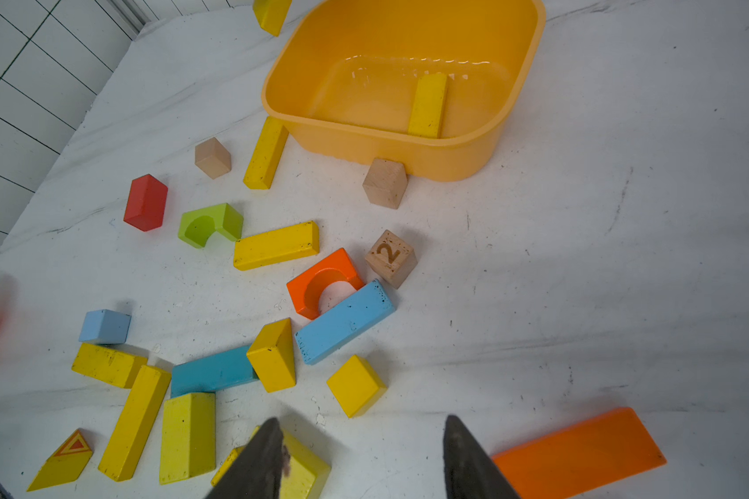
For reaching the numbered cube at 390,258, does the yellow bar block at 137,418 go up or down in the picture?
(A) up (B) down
(A) up

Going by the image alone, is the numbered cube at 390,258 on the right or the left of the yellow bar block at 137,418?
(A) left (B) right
(B) right

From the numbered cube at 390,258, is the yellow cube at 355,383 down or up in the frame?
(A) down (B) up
(A) down

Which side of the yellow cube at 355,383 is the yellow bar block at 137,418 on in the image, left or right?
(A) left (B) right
(A) left

